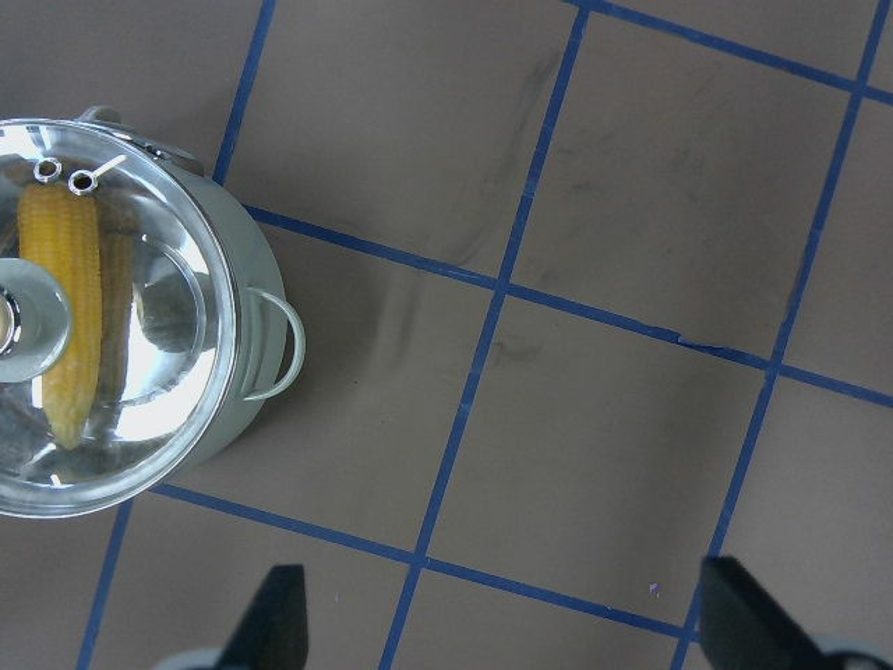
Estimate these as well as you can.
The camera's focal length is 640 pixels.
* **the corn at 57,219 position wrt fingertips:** 26.3 cm left, 10.8 cm up, 26.2 cm forward
